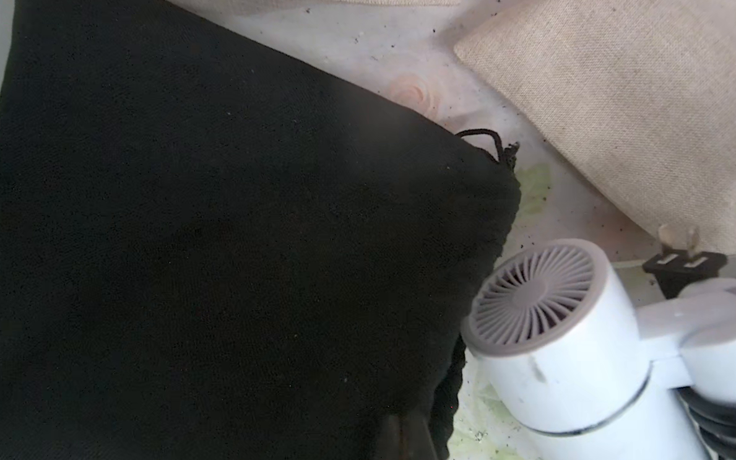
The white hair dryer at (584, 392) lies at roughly 0.15 m from the camera.
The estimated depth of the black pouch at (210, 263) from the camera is 0.22 m.
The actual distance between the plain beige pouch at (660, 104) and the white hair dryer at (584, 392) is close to 0.14 m.
